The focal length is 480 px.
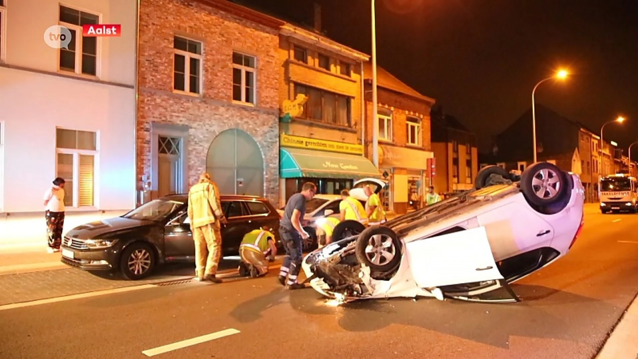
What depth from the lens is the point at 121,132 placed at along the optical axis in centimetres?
1372

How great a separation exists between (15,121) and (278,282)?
8282mm

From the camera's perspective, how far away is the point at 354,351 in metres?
4.63

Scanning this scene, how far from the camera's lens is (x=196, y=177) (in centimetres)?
1564

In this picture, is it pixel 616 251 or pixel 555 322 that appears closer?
pixel 555 322

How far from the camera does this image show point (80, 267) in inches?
321

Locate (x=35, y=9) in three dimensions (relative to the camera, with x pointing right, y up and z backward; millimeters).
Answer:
(-7158, 4293, -12195)

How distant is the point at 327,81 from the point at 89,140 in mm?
10807

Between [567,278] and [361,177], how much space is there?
528 inches

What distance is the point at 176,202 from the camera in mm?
9336

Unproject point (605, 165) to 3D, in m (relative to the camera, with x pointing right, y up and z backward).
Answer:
(37.98, 1.87, -64.19)

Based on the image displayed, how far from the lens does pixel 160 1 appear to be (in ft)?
48.1

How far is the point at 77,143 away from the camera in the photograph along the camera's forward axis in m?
13.1

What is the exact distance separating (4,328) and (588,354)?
611cm

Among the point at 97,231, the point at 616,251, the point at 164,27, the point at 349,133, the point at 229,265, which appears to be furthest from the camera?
the point at 349,133

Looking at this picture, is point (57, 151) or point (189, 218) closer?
point (189, 218)

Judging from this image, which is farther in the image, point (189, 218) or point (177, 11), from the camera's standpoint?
point (177, 11)

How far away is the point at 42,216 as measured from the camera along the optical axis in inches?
482

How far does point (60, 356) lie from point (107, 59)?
431 inches

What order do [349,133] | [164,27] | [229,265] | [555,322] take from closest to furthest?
[555,322]
[229,265]
[164,27]
[349,133]

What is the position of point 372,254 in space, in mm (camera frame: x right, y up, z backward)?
(654, -904, -5859)

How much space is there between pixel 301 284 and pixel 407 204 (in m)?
19.6

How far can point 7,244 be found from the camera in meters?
11.6
